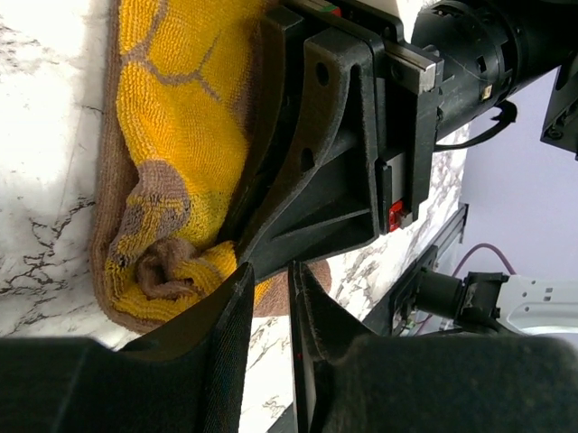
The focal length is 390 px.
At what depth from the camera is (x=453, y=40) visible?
0.528ft

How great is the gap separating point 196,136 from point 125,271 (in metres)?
0.060

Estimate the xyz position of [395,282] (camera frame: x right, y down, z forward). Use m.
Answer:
(0.141, 0.088, 0.518)

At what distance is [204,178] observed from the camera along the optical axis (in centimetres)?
16.3

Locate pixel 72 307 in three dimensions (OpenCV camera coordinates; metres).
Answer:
(-0.084, 0.035, 0.150)

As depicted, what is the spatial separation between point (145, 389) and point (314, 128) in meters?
0.116

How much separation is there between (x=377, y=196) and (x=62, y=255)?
0.128m

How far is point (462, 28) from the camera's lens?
163mm

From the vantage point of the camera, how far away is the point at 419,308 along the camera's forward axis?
23.30 inches

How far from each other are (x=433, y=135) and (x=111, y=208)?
0.128m

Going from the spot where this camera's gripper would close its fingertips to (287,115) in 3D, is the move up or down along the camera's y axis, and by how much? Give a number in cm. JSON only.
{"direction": "up", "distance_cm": 6.2}

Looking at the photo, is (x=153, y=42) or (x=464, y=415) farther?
(x=153, y=42)

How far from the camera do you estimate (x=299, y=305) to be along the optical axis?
0.323 ft

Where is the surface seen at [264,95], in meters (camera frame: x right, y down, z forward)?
(-0.011, -0.052, 0.169)

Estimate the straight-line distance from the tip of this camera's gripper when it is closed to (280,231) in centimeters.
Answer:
3.2

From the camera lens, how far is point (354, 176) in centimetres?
16.9

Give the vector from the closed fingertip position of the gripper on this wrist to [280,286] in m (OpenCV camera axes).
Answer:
(0.002, 0.018, 0.064)

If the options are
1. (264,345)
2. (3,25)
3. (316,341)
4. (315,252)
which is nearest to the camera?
(316,341)

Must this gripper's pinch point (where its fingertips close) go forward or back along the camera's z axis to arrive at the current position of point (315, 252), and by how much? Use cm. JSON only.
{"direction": "forward", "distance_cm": 4.4}

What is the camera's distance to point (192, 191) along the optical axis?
6.25 inches

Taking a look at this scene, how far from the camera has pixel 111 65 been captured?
13.7 centimetres

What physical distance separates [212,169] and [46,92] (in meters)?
0.062

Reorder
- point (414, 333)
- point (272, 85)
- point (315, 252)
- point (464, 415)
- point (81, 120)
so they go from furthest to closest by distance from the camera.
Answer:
point (414, 333)
point (315, 252)
point (272, 85)
point (81, 120)
point (464, 415)

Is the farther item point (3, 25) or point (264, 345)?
point (264, 345)

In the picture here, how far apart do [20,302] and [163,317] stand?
0.048 m

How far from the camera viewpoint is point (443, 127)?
168 millimetres
